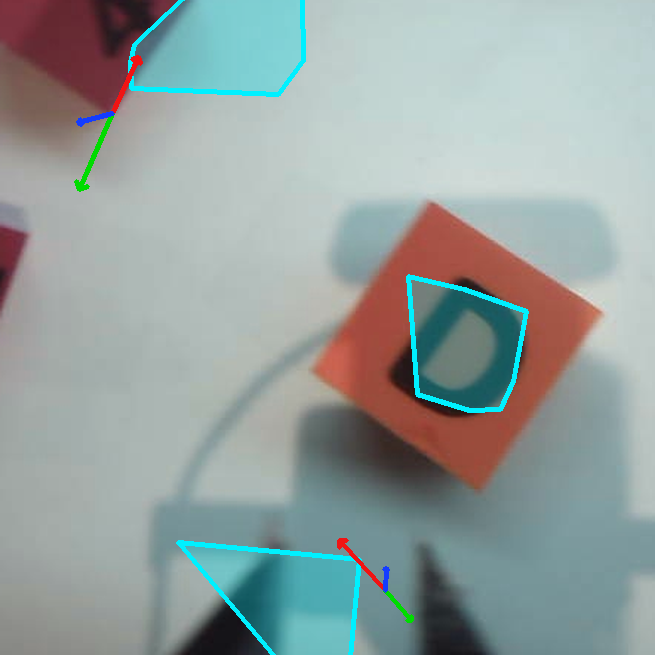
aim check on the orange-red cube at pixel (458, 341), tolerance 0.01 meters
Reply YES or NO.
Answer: NO.
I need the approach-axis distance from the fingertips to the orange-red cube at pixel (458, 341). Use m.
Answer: 0.069
